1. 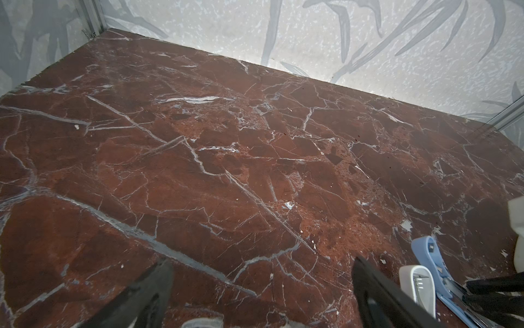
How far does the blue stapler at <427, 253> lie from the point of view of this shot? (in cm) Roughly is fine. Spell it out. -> nineteen centimetres
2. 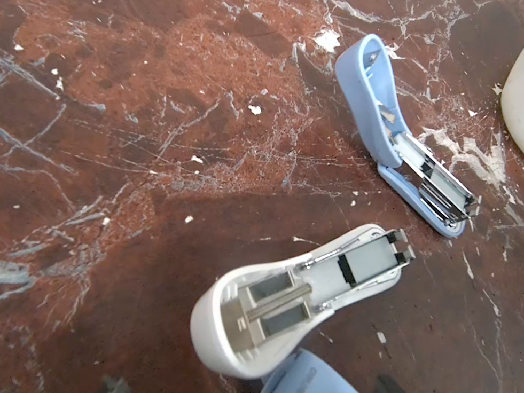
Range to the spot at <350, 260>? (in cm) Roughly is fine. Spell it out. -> fifteen centimetres
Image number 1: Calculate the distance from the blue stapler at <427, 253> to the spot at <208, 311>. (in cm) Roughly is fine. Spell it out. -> twenty-two centimetres
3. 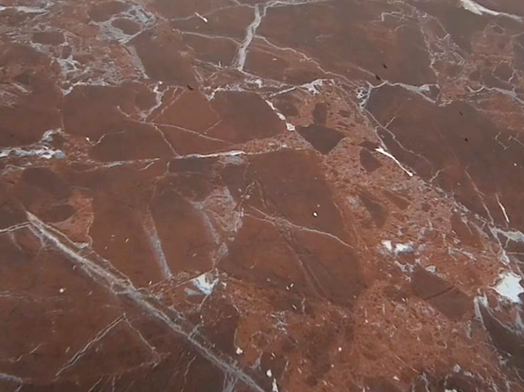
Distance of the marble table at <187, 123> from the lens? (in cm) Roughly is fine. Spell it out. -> twenty-seven centimetres
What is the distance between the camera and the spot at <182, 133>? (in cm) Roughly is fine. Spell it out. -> twenty-six centimetres
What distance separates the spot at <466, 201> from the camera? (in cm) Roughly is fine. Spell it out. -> thirty centimetres
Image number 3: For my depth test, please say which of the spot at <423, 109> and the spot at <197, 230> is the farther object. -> the spot at <423, 109>
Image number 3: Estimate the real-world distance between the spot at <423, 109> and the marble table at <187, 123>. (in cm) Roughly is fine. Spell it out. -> eighteen centimetres
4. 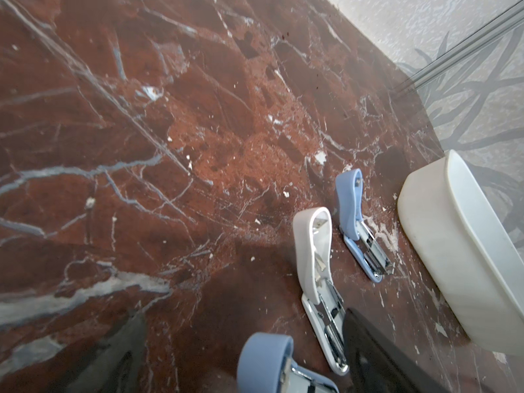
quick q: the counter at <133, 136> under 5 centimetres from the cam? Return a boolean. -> false
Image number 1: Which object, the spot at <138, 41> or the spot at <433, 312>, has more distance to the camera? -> the spot at <138, 41>
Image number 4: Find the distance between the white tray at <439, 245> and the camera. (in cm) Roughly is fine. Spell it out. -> twenty-eight centimetres
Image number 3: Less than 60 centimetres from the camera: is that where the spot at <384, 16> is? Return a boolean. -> true
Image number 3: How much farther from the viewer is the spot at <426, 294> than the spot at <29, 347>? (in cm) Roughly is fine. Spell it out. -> eight centimetres
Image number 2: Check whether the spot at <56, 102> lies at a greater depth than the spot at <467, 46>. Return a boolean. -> false
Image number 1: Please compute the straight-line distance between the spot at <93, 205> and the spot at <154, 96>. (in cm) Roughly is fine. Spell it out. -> eighteen centimetres
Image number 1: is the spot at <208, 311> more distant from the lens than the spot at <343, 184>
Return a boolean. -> false
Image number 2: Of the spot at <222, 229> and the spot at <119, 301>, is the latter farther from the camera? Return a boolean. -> false
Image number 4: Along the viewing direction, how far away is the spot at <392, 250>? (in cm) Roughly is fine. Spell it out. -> twenty-eight centimetres
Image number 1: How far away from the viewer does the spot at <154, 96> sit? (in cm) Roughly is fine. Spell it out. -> thirty centimetres
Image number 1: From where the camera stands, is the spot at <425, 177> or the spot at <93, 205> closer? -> the spot at <93, 205>
